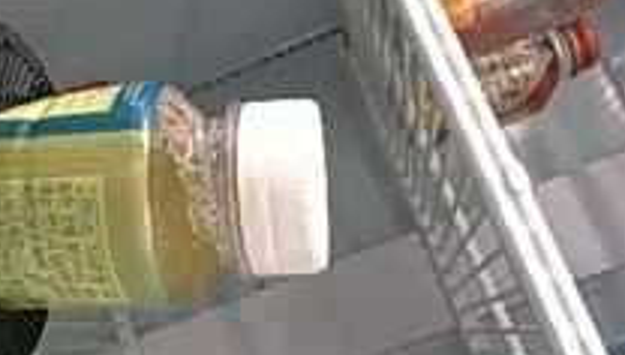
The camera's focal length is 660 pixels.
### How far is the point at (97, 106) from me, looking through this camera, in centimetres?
The camera is 14.1 centimetres from the point at (97, 106).

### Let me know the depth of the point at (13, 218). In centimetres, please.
About 13.6 centimetres from the camera.

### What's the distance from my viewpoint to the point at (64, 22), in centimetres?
It's about 43.6 centimetres away.

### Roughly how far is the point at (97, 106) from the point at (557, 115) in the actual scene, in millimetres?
About 514 millimetres, straight-line.

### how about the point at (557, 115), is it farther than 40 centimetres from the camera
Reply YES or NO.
YES

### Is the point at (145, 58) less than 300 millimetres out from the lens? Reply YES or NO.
NO

